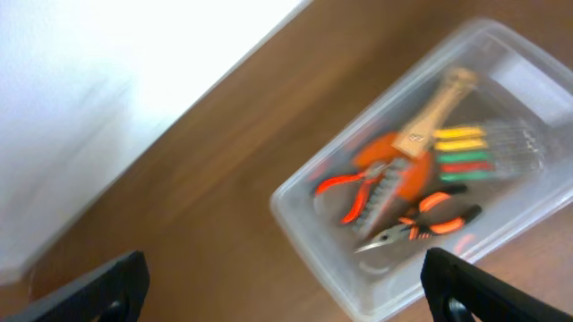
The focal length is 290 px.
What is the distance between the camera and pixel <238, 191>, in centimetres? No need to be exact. 49 centimetres
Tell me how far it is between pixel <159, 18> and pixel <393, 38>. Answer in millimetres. 329 millimetres
